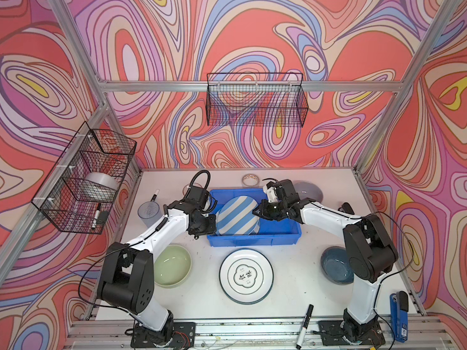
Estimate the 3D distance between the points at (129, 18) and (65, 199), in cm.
62.8
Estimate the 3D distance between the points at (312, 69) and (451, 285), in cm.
88.5
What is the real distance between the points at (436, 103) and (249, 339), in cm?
100.9
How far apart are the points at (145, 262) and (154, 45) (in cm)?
78.4
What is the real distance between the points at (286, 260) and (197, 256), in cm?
35.3
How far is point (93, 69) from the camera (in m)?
0.860
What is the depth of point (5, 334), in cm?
54.7
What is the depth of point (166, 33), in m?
0.815
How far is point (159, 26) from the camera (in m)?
0.794
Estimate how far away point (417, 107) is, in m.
0.875
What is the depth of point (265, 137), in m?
1.155
